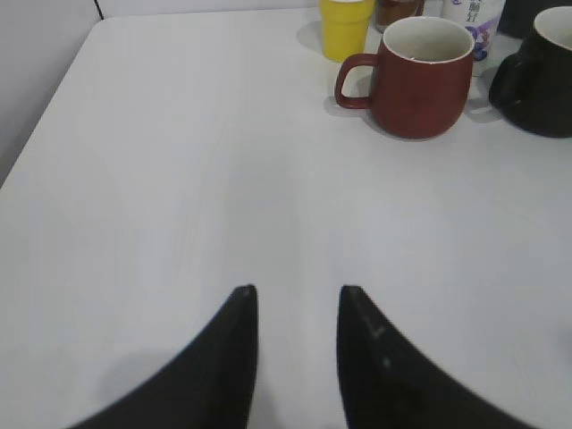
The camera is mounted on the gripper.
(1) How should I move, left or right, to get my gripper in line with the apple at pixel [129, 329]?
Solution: No apple in view
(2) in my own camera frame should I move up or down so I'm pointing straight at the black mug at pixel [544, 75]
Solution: Up
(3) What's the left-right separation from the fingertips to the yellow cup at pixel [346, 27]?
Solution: 5.9 cm to the right
